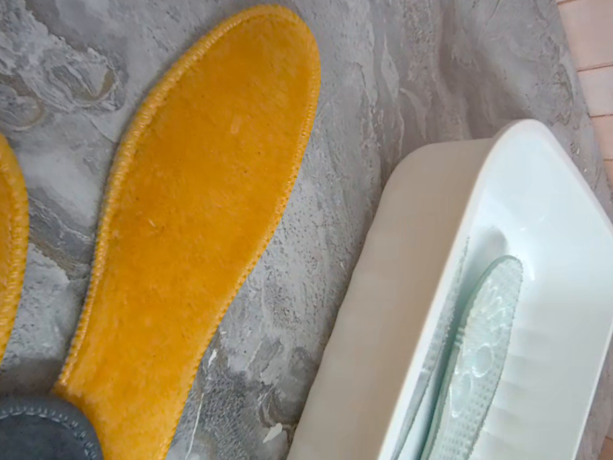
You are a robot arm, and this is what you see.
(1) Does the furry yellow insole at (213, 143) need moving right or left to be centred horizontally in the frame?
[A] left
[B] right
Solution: B
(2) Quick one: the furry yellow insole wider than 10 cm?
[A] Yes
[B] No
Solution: B
